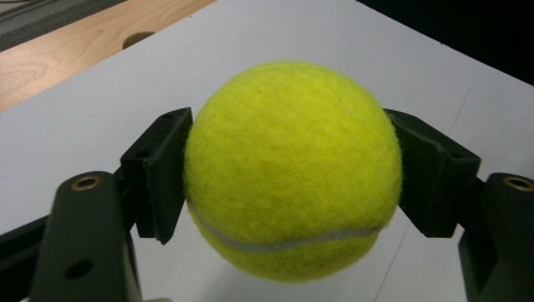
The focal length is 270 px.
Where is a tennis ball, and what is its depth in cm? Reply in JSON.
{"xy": [294, 173], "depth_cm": 7.0}
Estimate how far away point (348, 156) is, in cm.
7.2
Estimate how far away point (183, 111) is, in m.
0.105
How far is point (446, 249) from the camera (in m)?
0.198
